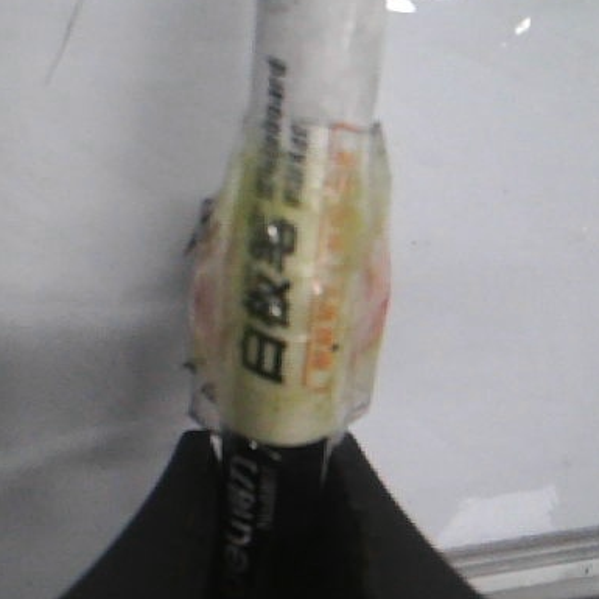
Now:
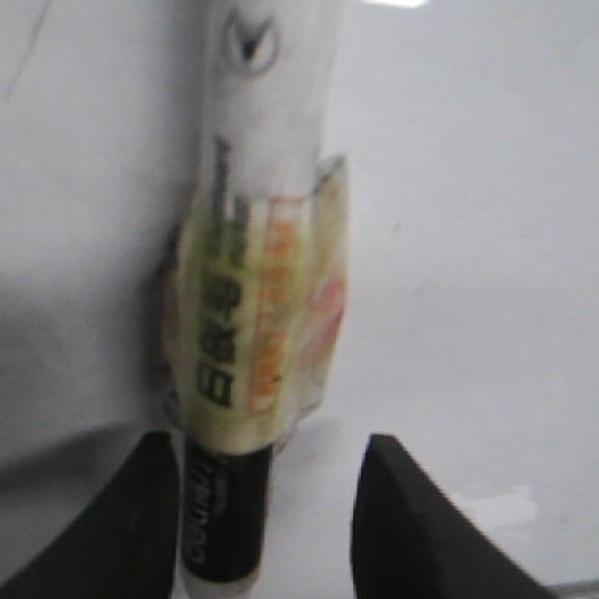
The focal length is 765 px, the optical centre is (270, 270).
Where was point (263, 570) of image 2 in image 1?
hidden
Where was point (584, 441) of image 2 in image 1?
[585, 385]
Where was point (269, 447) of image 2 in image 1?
moved
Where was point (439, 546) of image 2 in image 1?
on the gripper
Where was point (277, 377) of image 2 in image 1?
moved
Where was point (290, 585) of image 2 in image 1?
hidden
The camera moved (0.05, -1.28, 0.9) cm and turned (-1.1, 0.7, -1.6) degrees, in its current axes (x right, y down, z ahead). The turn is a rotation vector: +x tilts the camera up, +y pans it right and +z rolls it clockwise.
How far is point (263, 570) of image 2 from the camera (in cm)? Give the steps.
In image 1: hidden, so can't triangulate
Estimated depth: about 17.4 cm
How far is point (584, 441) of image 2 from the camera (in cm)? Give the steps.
In image 1: (585, 385)
Lens distortion: small
With the camera's turn undone = (585, 385) rotated by (1.1, -0.7, 1.6) degrees = (570, 378)
Parallax in y = 378 - 441 = -63 px
Pixels from centre = 378 - 270 = 108 px
Depth = (focal length * move down - pixels from centre * move ahead) / parallax = (765 * (-1.28) - 108 * 0.9) / (-63) = (-979.2 - 97.2) / (-63) = -1076.4 / (-63) = 17.1 cm
